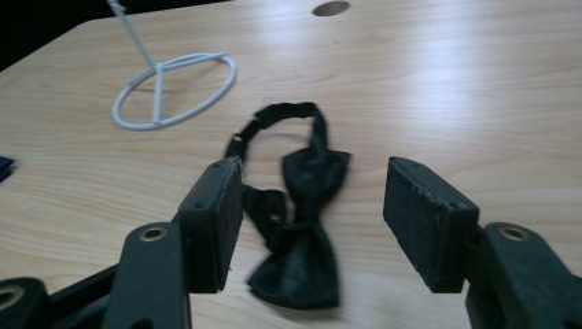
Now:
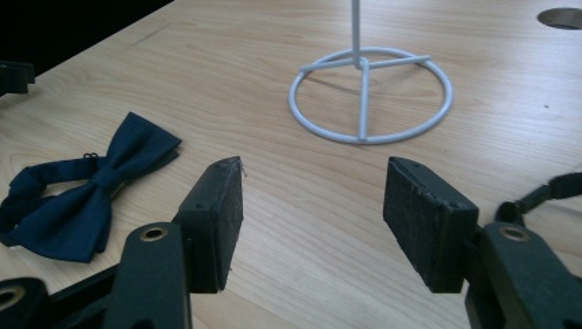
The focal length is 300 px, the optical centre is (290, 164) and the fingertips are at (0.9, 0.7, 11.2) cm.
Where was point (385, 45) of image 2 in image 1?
[197, 52]
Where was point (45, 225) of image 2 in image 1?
out of view
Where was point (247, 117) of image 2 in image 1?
[78, 130]
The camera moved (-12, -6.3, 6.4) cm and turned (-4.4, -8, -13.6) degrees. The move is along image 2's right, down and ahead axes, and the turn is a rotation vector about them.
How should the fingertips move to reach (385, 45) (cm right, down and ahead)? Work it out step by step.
In image 1: (197, 52)
Lens distortion: small
Without the rotation = (197, 52) rotated by (4.4, 8, 13.6) degrees = (270, 14)
Shift in x = 270 - 385 = -115 px
Pixels from centre = 270 - 290 = -20 px
Depth = (focal length * move right - pixels from centre * move ahead) / shift = (300 * (-12) - (-20) * 6.4) / (-115) = (-3600 - (-128)) / (-115) = -3472 / (-115) = 30.2 cm
Right of the camera = (x - centre x) * depth / focal length = (385 - 290) * 30.2 / 300 = 9.6 cm
Down from the camera = (y - centre y) * depth / focal length = (45 - 164) * 30.2 / 300 = -12.0 cm
From the fingertips = (right, down, depth) - fingertips = (9.6, -12.0, 30.2) - (0.9, 0.7, 11.2) = (8.7, -12.7, 19.0) cm
Would the fingertips close on that exact spot? no
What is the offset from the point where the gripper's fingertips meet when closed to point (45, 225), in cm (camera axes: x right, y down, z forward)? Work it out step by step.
In image 1: out of view, so can't triangulate
Estimated depth ≈ 18.8 cm
Right of the camera ≈ -15.5 cm
Down from the camera ≈ 3.9 cm
From the fingertips = (right, down, depth) - fingertips = (-15.5, 3.9, 18.8) - (0.9, 0.7, 11.2) = (-16.4, 3.2, 7.6) cm
Would the fingertips close on that exact spot? no
